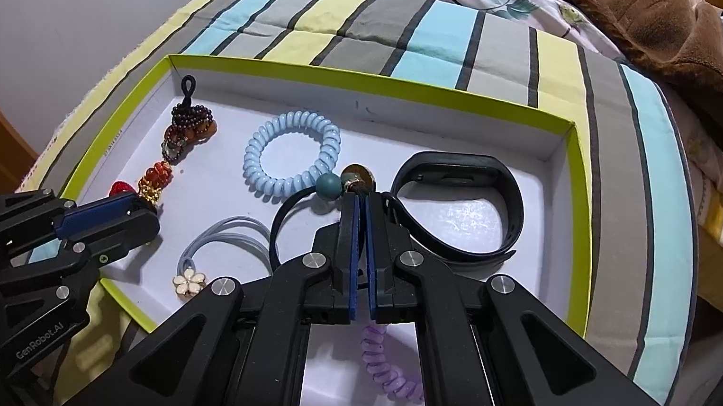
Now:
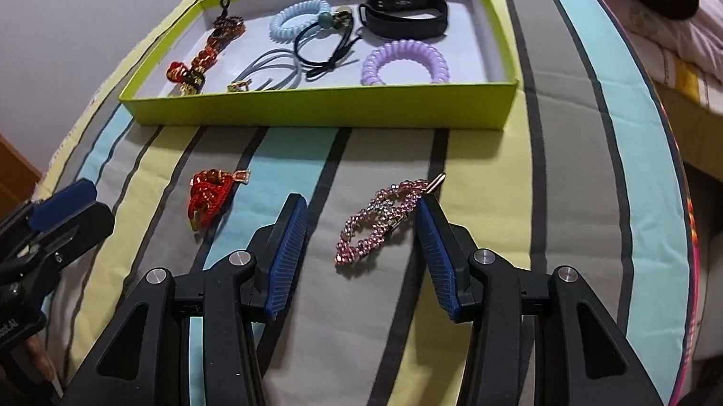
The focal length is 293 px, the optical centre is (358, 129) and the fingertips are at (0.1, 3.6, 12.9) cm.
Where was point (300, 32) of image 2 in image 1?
[284, 198]
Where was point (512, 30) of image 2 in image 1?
[592, 252]
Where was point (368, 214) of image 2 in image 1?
out of view
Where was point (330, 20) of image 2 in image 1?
[335, 188]
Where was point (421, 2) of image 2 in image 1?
[482, 181]
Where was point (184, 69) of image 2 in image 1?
[126, 195]
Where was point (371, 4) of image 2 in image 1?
[406, 181]
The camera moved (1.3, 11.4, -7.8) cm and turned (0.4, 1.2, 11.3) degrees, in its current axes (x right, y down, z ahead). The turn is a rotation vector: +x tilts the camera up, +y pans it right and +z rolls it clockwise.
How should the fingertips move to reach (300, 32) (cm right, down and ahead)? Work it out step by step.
Match in image 1: (284, 198)
Lens distortion: small
Corrected for the turn = (284, 198) rotated by (-0.4, -1.2, -11.3) degrees = (293, 214)
Parallax in y = 214 - 32 = 182 px
Pixels from centre = 214 - 129 = 85 px
Depth = (focal length · move down - pixels from centre · move ahead) / parallax = (293 · 11.4 - 85 · (-7.8)) / 182 = (3340.2 - (-663)) / 182 = 4003.2 / 182 = 22.0 cm
Right of the camera ≈ -4.7 cm
Down from the camera ≈ -7.7 cm
Offset = (right, down, depth) - fingertips = (-4.7, -7.7, 22.0) - (0.1, 3.6, 12.9) = (-4.8, -11.3, 9.1) cm
Would the fingertips close on that exact spot? no
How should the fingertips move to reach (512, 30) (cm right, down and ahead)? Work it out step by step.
Match in image 1: (592, 252)
Lens distortion: too large to triangulate
Depth ≈ 18.8 cm
Right of the camera ≈ 11.5 cm
Down from the camera ≈ -7.4 cm
Offset = (right, down, depth) - fingertips = (11.5, -7.4, 18.8) - (0.1, 3.6, 12.9) = (11.4, -11.0, 5.9) cm
Would the fingertips close on that exact spot? no
